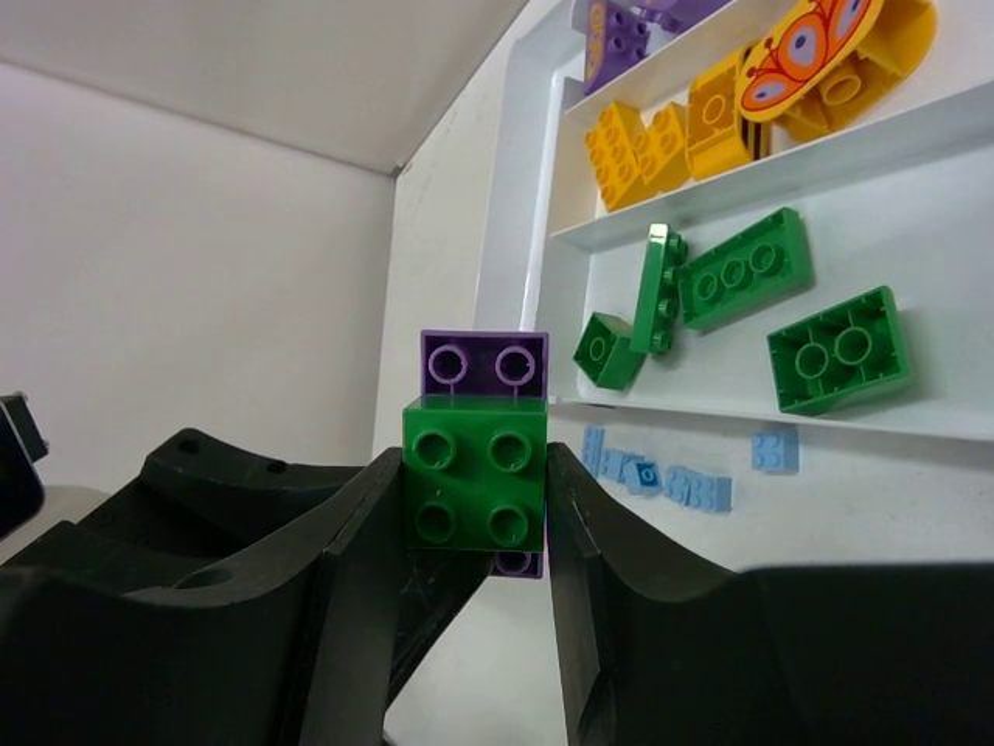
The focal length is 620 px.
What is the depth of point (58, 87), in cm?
77.1
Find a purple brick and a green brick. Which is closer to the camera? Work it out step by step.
Purple brick: pixel (468, 364), depth ≈ 15.2 cm
Green brick: pixel (836, 358), depth ≈ 21.5 cm
Depths: 15.2 < 21.5
Answer: purple brick
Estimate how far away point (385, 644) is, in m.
0.110
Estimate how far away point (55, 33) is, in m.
0.668
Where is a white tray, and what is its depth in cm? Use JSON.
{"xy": [892, 193], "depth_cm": 22.5}
